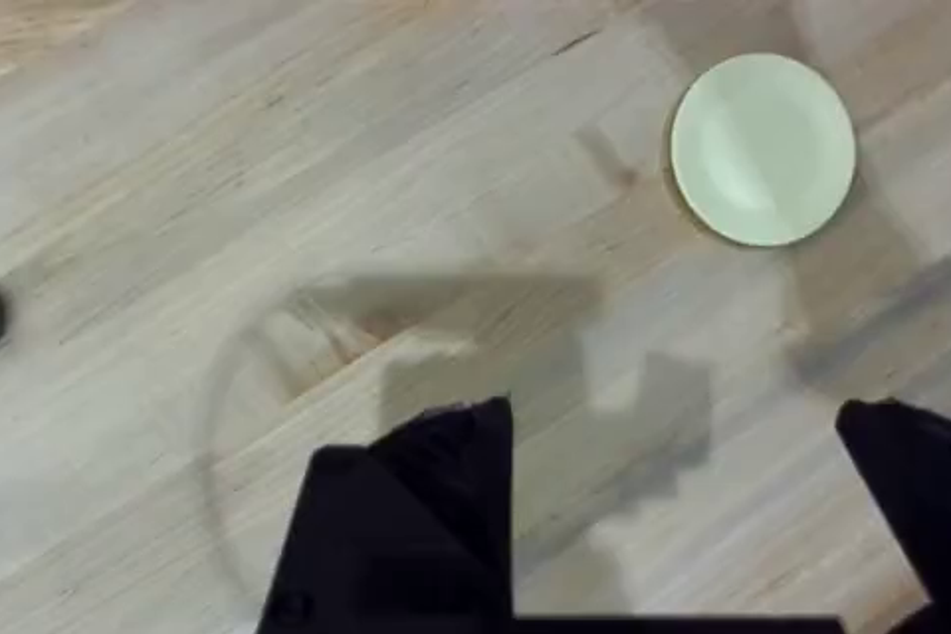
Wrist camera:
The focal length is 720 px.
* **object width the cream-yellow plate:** 4.6 inches
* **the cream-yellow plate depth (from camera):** 17.1 inches
